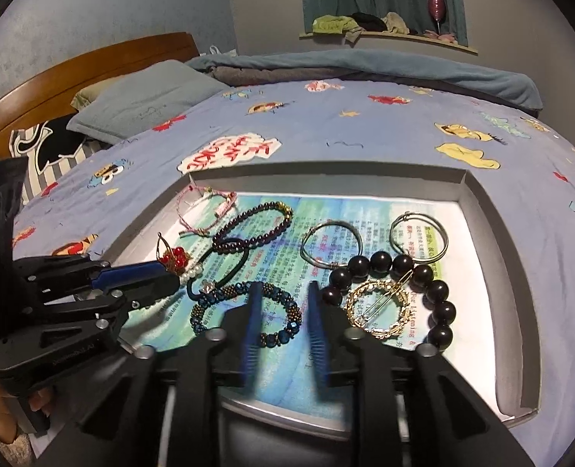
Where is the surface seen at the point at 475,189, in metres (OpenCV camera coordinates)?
(0.150, -0.035, 0.143)

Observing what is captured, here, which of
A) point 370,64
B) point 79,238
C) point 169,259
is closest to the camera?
point 169,259

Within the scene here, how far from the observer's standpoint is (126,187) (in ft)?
1.079

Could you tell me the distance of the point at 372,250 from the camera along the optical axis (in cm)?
15.9

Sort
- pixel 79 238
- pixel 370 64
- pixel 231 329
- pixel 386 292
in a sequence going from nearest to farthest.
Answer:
1. pixel 231 329
2. pixel 386 292
3. pixel 79 238
4. pixel 370 64

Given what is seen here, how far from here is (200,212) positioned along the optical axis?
236 millimetres

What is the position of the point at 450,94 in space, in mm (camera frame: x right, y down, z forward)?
(615, -516, 616)

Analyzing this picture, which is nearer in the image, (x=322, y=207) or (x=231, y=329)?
(x=231, y=329)

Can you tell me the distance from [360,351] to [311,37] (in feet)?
7.676

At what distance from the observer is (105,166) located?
17.36 inches

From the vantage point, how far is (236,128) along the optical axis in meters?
0.457

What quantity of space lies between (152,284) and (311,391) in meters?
0.114

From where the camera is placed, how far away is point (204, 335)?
0.077 meters

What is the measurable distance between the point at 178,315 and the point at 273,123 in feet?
1.324

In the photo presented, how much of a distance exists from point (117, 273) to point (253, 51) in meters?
2.455

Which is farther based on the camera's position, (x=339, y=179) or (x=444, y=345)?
(x=339, y=179)

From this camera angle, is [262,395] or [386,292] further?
[386,292]

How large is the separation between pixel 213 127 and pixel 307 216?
0.421 meters

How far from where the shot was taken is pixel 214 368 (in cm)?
6.6

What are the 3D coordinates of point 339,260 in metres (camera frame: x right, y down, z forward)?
(0.035, 0.018, 0.159)

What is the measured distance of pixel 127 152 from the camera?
468 millimetres

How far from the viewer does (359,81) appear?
802 millimetres

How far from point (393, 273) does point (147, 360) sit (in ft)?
0.457
